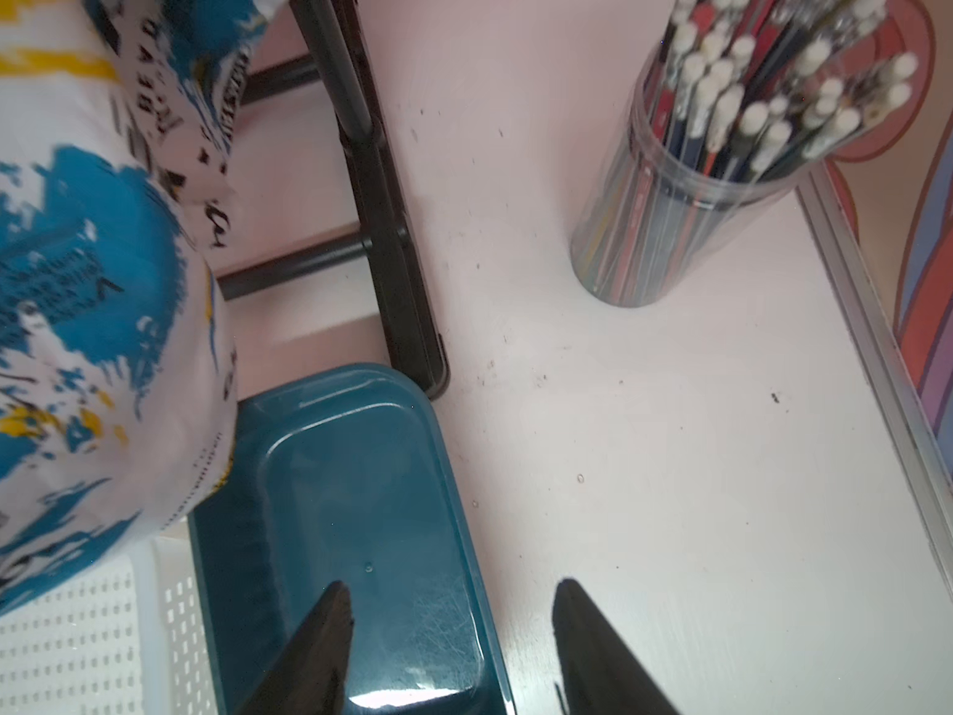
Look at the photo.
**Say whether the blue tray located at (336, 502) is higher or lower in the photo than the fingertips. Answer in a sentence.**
The blue tray located at (336, 502) is higher in the photo.

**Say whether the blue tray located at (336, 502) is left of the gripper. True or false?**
true

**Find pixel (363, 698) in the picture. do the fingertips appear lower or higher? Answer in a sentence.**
The fingertips are higher in the picture.

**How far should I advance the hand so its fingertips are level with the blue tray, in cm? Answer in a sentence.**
I'd say 17.4 cm.

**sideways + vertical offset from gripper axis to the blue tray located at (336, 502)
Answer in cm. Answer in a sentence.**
Move 8.7 cm left and 13.4 cm down.

